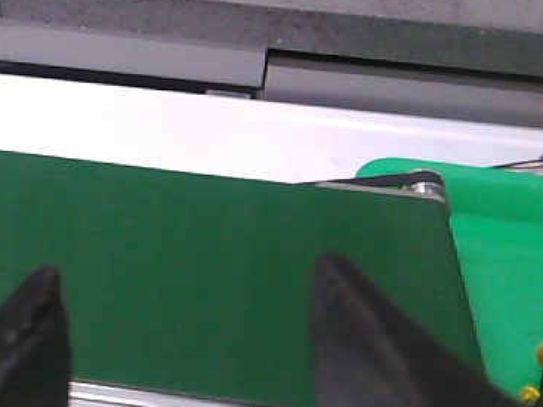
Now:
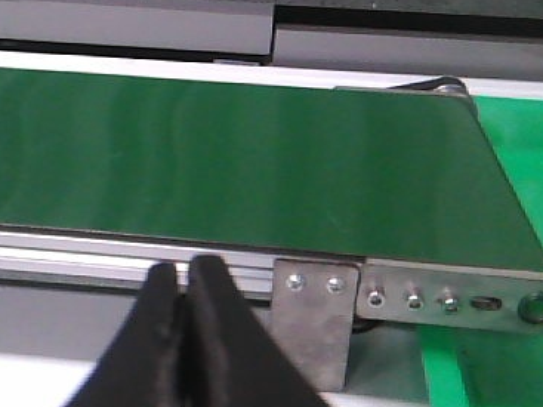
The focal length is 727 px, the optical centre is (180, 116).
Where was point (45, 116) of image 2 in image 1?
[42, 220]
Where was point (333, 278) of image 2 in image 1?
out of view
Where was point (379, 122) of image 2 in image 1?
[356, 232]
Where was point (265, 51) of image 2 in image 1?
[257, 83]
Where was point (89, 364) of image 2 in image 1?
out of view
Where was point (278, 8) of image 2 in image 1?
[271, 50]
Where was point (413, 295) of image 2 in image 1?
out of view
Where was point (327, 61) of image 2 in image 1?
[317, 94]
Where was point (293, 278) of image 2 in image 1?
out of view
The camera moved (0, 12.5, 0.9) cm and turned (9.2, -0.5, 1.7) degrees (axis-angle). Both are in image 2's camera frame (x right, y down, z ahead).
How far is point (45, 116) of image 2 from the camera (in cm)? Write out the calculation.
Same point in image 1: (42, 220)
Lens distortion: small
Without the rotation = (42, 220) rotated by (-9.2, 0.5, -1.7) degrees = (49, 347)
Parallax in y = 347 - 116 = 231 px
Pixels from centre = 347 - 116 = 231 px
Depth = (focal length * move down - pixels from centre * move ahead) / parallax = (727 * 12.5 - 231 * 0.9) / 231 = (9087.5 - 207.9) / 231 = 8879.6 / 231 = 38.4 cm
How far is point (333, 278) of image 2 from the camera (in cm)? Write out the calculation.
Same point in image 1: out of view, so can't triangulate
Estimated depth ≈ 29.0 cm
